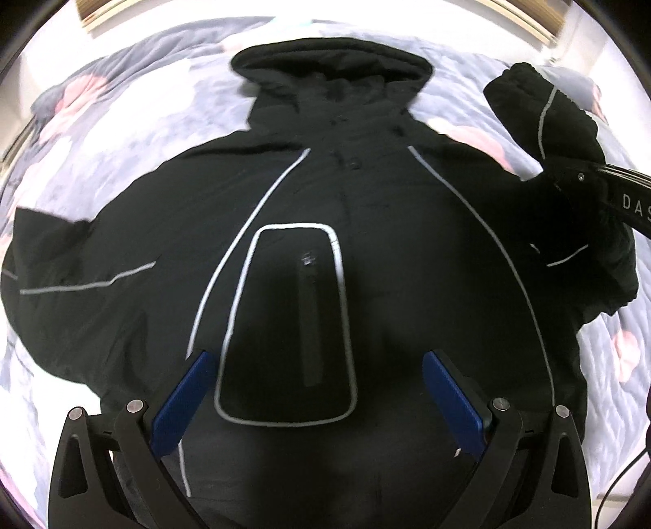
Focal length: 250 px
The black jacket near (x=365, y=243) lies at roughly 8.0 inches from the camera.
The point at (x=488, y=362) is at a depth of 6.9 inches.
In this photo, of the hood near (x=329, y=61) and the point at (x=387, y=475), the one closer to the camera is the point at (x=387, y=475).
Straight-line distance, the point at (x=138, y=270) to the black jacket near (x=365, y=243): 7.9 inches.
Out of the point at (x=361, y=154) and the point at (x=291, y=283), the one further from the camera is the point at (x=361, y=154).
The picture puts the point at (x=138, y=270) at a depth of 7.2 inches.
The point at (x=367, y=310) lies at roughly 7.4 inches from the camera.
